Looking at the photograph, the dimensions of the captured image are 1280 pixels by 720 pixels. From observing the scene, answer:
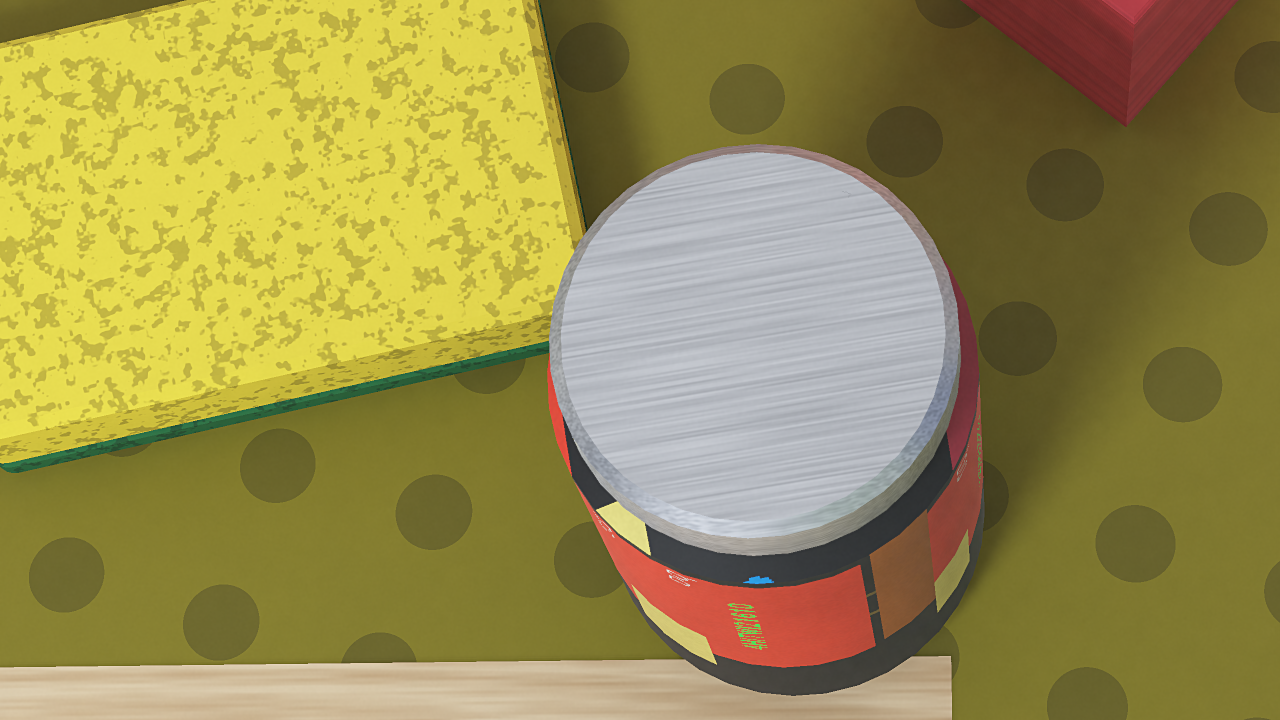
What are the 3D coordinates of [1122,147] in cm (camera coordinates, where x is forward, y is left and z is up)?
(62.6, -8.7, 3.8)

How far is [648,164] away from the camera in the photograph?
24.99 inches

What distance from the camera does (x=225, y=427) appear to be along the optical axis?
2.063 feet

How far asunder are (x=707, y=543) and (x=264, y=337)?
13.1 centimetres

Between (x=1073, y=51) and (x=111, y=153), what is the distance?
0.173m

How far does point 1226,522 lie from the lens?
0.605 m

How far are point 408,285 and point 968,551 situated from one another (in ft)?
0.359

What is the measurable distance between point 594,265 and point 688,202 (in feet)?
0.055

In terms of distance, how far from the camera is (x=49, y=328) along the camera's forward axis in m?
0.612

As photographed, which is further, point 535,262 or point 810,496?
point 535,262

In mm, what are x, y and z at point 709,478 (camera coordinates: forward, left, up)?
(499, -10, -17)

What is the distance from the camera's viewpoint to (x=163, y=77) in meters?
0.623

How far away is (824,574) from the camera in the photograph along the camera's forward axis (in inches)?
20.24

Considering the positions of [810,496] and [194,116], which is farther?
[194,116]

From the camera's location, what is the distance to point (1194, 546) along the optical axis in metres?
0.604

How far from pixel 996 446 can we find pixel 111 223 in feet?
0.532

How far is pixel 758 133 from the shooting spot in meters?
0.634

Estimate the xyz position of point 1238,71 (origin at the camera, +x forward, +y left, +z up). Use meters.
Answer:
(0.628, -0.109, 0.052)

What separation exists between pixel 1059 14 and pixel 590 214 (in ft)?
0.308

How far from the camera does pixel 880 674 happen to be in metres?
0.596

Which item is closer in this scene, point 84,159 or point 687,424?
point 687,424
